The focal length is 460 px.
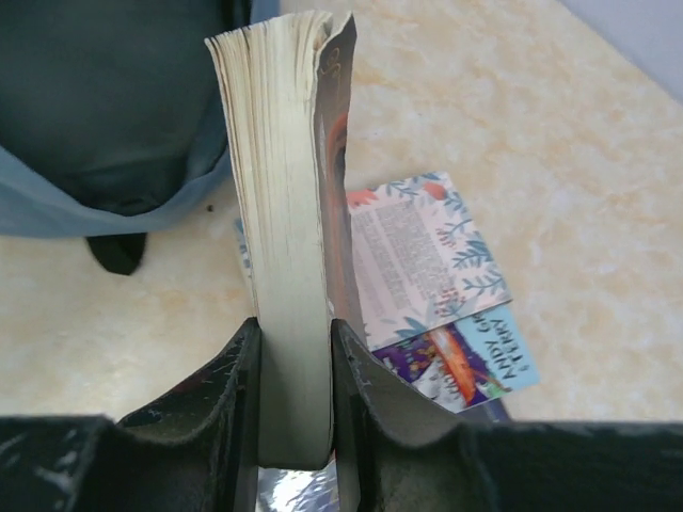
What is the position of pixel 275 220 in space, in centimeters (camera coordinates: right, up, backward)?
(-2.0, 1.1, -13.6)

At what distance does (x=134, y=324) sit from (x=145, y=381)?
4.3 centimetres

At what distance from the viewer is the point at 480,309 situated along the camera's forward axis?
0.373 metres

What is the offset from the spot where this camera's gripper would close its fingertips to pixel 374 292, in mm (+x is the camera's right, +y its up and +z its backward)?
(38, -7, -208)

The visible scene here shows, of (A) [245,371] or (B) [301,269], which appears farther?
(B) [301,269]

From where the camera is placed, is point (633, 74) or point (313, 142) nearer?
point (313, 142)

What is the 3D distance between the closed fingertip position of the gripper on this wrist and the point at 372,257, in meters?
0.224

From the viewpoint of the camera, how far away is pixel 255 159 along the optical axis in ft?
0.440

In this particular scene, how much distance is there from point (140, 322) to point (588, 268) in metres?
0.434

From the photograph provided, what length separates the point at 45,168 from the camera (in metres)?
0.324

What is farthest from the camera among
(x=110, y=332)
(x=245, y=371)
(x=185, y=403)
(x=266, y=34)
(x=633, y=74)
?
(x=633, y=74)

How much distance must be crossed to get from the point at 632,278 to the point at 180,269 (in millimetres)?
457

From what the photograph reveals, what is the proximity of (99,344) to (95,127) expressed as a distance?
166 millimetres

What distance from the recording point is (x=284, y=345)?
0.136 m

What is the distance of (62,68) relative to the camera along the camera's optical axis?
34.7 centimetres

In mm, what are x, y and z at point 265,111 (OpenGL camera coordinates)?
(-22, 42, -133)

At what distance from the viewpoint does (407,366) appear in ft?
1.199

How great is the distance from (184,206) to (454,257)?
8.52 inches

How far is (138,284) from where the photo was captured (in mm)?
349

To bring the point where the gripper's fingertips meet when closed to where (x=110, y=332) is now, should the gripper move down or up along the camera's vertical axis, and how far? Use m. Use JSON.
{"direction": "down", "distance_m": 0.036}

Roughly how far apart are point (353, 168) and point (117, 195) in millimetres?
204

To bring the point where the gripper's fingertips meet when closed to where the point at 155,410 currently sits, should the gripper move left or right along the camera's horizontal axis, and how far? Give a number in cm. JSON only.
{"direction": "left", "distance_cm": 1.7}

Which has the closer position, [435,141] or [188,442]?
[188,442]

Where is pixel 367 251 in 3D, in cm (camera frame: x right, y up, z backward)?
(2.0, 0.4, -36.9)

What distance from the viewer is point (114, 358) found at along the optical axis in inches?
13.14

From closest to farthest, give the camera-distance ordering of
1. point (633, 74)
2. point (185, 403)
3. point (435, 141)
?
1. point (185, 403)
2. point (435, 141)
3. point (633, 74)

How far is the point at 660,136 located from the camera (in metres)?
0.558
